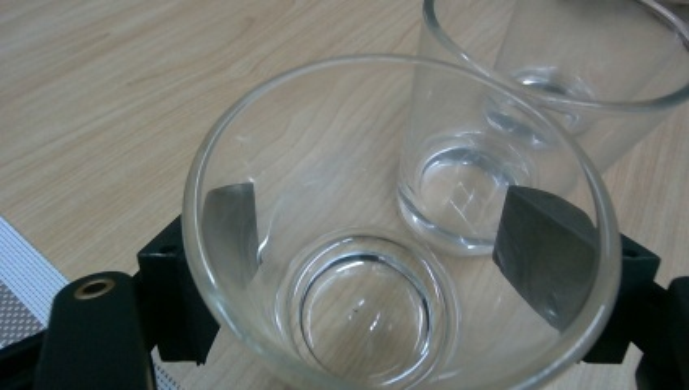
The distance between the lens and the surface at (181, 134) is 0.182 m.
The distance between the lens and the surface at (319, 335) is 0.112 m.
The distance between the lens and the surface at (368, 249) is 0.139 m.
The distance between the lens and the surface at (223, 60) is 0.219 m.
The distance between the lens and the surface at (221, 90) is 0.203 m.
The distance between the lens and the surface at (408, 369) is 0.104 m.
